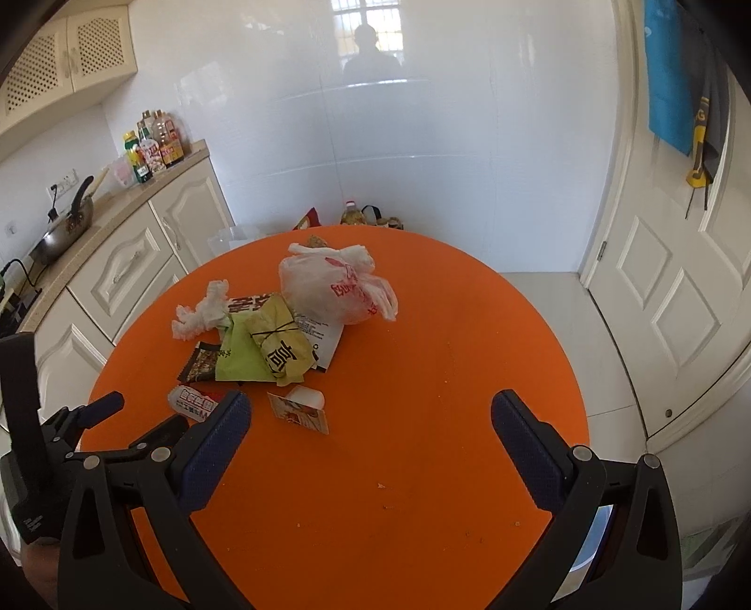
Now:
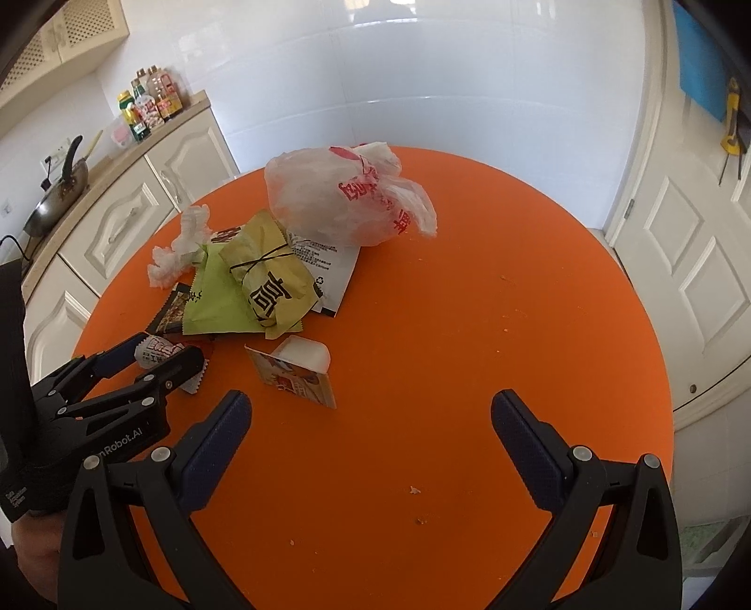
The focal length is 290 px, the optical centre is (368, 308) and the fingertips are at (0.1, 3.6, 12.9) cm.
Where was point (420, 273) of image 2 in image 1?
[387, 343]
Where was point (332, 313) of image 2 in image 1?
[324, 369]
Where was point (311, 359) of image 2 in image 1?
[312, 401]
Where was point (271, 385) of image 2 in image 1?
[282, 419]
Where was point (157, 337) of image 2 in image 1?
[188, 387]
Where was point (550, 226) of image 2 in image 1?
[491, 299]
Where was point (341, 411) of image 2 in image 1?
[333, 436]
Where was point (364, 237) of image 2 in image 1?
[346, 319]
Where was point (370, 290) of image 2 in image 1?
[351, 354]
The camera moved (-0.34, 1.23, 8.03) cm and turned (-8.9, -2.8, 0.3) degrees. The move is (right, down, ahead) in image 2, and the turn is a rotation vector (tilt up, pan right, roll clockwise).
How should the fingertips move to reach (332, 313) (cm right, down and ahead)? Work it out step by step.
Match in image 1: (324, 369)
Lens distortion: too large to triangulate
Estimated depth ≈ 18.1 cm
Right of the camera = (x - centre x) · depth / focal length = (332 - 368) · 18.1 / 290 = -2.2 cm
Down from the camera = (y - centre y) · depth / focal length = (313 - 308) · 18.1 / 290 = 0.3 cm
From the fingertips = (right, down, depth) - fingertips = (-2.2, 0.3, 18.1) - (0.1, 3.6, 12.9) = (-2.3, -3.3, 5.2) cm
Is that point where the fingertips would close? no
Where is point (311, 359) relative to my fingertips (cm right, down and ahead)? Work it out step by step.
Match in image 1: (312, 401)
Lens distortion: too large to triangulate
Estimated depth ≈ 14.3 cm
Right of the camera = (x - centre x) · depth / focal length = (311 - 368) · 14.3 / 290 = -2.8 cm
Down from the camera = (y - centre y) · depth / focal length = (359 - 308) · 14.3 / 290 = 2.5 cm
From the fingertips = (right, down, depth) - fingertips = (-2.8, 2.5, 14.3) - (0.1, 3.6, 12.9) = (-2.9, -1.1, 1.4) cm
Is that point where the fingertips would close? no
